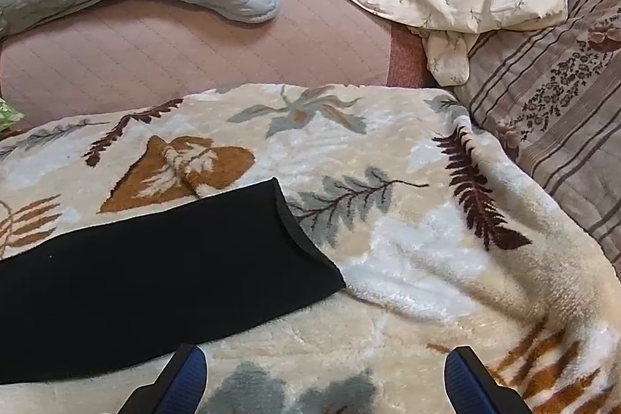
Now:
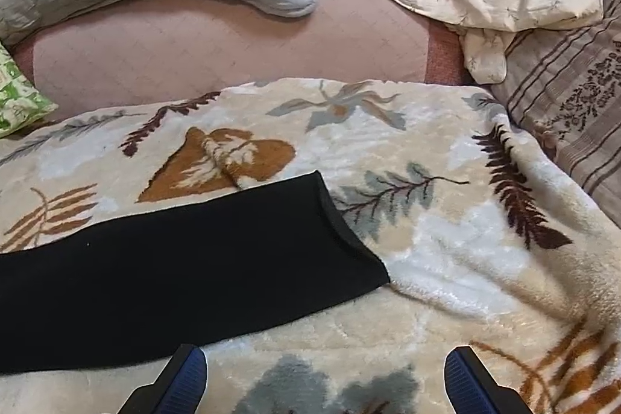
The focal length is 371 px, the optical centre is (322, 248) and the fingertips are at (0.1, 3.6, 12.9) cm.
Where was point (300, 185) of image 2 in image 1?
[258, 192]
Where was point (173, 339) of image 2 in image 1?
[138, 348]
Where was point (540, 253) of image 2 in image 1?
[499, 254]
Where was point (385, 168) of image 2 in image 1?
[344, 172]
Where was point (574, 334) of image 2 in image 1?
[536, 334]
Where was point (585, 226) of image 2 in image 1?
[545, 226]
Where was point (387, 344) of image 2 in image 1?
[345, 349]
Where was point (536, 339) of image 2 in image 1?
[497, 340]
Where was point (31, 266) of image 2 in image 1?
[2, 277]
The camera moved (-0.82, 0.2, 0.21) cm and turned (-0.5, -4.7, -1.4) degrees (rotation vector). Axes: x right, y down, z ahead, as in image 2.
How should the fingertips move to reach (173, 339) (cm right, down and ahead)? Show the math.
Same point in image 1: (138, 348)
Lens distortion: too large to triangulate
Estimated depth ≈ 18.4 cm
Right of the camera ≈ -8.0 cm
Down from the camera ≈ 4.9 cm
Offset = (right, down, depth) − fingertips = (-8.0, 4.9, 18.4) − (0.1, 3.6, 12.9) = (-8.1, 1.3, 5.5) cm
Would closing now pinch that exact spot? no
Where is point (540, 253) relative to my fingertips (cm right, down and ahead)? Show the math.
Same point in image 1: (499, 254)
Lens distortion: too large to triangulate
Estimated depth ≈ 21.4 cm
Right of the camera ≈ 14.3 cm
Down from the camera ≈ 0.3 cm
Offset = (right, down, depth) − fingertips = (14.3, 0.3, 21.4) − (0.1, 3.6, 12.9) = (14.2, -3.3, 8.5) cm
Would closing now pinch that exact spot? no
